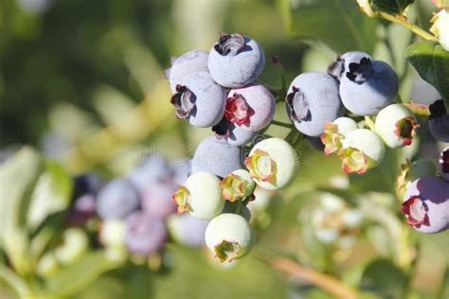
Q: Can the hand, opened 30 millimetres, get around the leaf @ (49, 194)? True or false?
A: true
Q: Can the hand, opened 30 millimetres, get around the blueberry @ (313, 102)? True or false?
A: true
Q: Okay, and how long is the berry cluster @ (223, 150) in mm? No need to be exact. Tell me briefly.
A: Somewhere around 51 millimetres.
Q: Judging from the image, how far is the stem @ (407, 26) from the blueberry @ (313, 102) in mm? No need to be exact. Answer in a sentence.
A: I get 29 millimetres.
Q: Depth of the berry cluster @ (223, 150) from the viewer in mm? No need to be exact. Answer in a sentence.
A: The depth is 257 millimetres.
